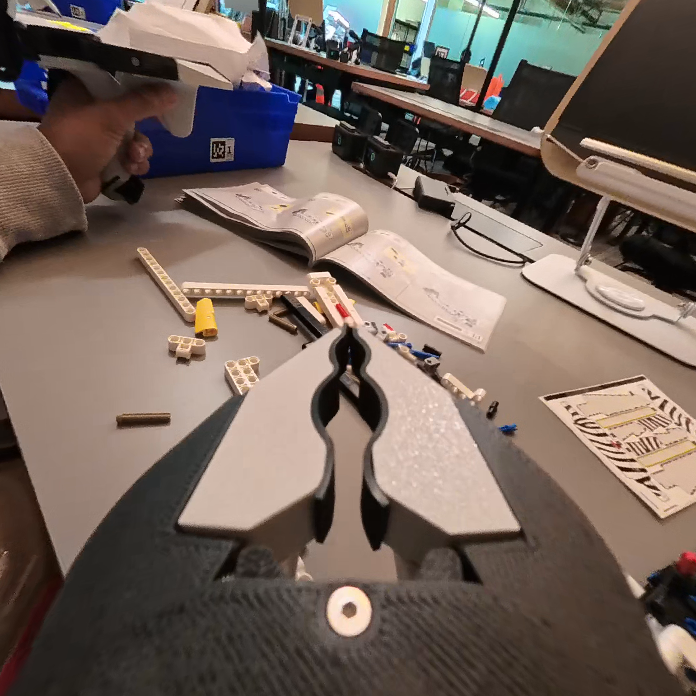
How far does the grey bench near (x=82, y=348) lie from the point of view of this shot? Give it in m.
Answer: It's 0.229 m away.
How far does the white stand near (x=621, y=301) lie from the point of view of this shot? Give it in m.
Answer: It's 0.456 m away.
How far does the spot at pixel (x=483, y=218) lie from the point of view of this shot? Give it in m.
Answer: It's 0.656 m away.
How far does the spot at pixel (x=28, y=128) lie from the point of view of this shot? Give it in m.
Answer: It's 0.278 m away.
